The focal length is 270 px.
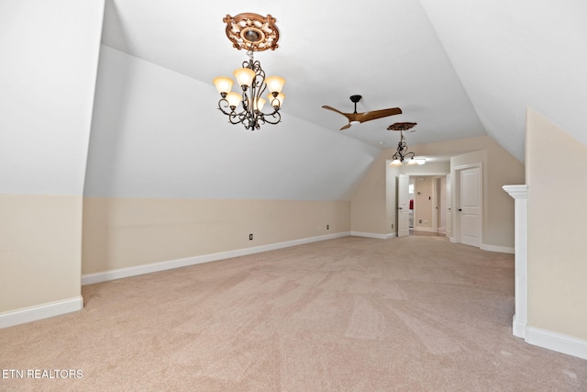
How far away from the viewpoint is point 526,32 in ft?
4.63

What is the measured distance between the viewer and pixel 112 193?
3.79 meters

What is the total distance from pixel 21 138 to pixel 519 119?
4.65 meters

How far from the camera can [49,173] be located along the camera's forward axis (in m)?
2.58

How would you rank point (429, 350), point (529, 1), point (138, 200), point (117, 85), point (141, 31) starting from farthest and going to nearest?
point (138, 200) > point (117, 85) > point (141, 31) > point (429, 350) > point (529, 1)

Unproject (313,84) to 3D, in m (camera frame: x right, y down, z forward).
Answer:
(0.26, -1.45, 3.53)

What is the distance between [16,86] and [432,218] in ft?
37.1

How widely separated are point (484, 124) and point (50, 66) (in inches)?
238

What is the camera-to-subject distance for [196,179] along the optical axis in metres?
4.47

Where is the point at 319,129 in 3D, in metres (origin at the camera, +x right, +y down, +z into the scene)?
(0.52, -1.31, 5.40)

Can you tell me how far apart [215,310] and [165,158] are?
2266mm

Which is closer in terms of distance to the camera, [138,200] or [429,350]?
[429,350]

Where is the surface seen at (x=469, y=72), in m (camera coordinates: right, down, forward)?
(1.71, -1.20, 2.65)

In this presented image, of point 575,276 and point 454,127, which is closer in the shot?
point 575,276

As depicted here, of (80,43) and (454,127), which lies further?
(454,127)

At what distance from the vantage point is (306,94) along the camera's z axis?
3863 millimetres

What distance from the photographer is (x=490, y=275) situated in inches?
164

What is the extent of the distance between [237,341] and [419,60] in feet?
10.7

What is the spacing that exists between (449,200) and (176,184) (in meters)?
7.79

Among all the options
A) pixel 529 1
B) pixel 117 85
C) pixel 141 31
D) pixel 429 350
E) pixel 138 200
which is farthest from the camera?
pixel 138 200

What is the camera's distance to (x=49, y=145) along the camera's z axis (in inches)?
97.4

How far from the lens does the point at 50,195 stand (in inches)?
105

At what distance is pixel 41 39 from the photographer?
2.01 m
